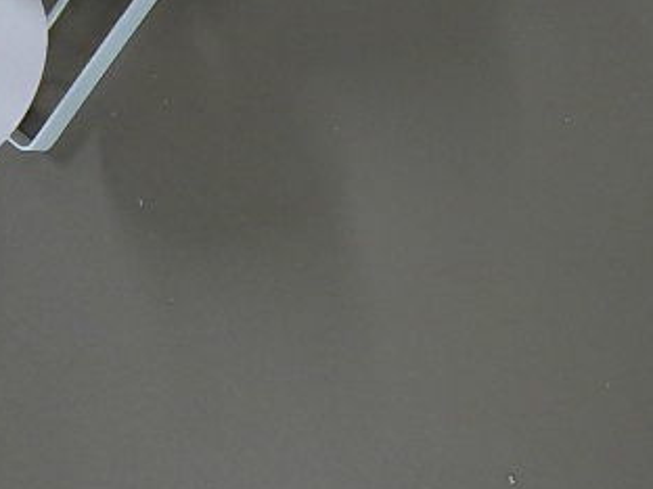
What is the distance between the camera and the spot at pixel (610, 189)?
35.7 cm
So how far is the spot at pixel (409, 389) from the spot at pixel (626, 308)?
9.0 cm
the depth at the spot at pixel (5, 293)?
42.3 cm
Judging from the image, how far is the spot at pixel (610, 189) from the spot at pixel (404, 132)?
8.1 cm
